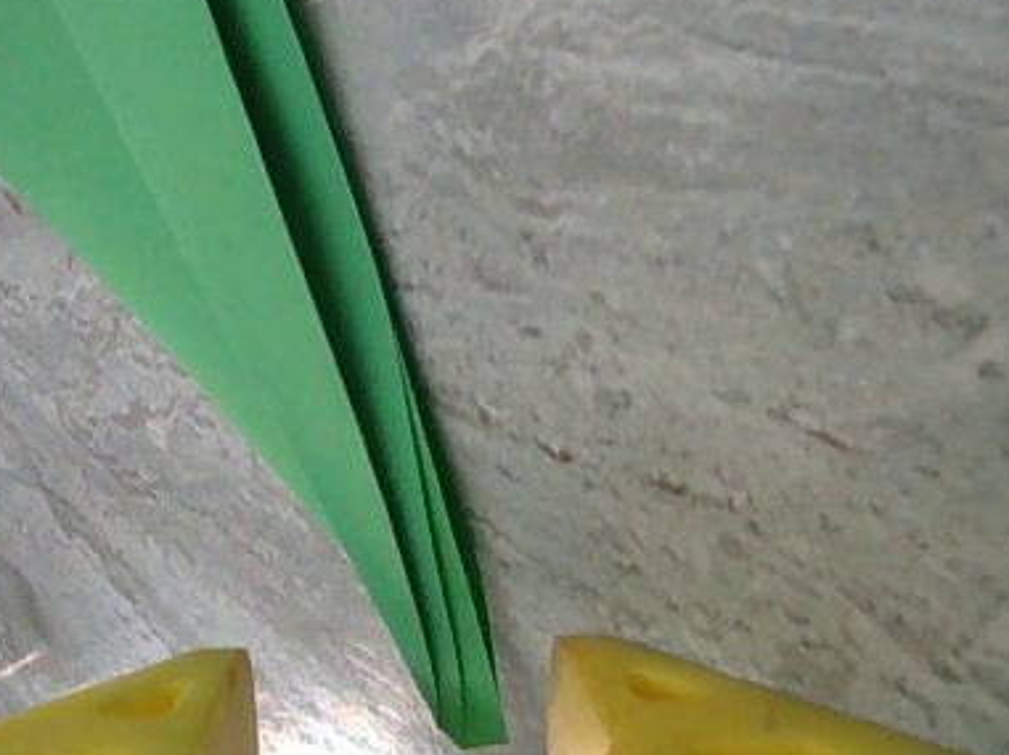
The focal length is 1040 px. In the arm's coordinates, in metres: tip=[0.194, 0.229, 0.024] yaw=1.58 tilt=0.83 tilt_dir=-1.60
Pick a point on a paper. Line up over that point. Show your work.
Paper: at (139, 170)
Spot straight below the gripper: (481, 638)
Error right in the image ~ -0.051 m
Error up in the image ~ 0.037 m
Image right, in the arm's axes = (cos(yaw), sin(yaw)) = (cos(1.58), sin(1.58)) = (-0.009, 1.000)
Image up, in the arm's axes = (-sin(yaw), cos(yaw)) = (-1.000, -0.009)
Move = error right * image right + error up * image up = -0.051 * (-0.009, 1.000) + 0.037 * (-1.000, -0.009) = (-0.037, -0.051) m
Target = tip + move = (0.194, 0.229) + (-0.037, -0.051) = (0.157, 0.178) m
Distance to move = sqrt((-0.037)**2 + (-0.051)**2) = 0.063 m
Lined up already (within 0.02 m)? 0.063 >= 0.02, so no
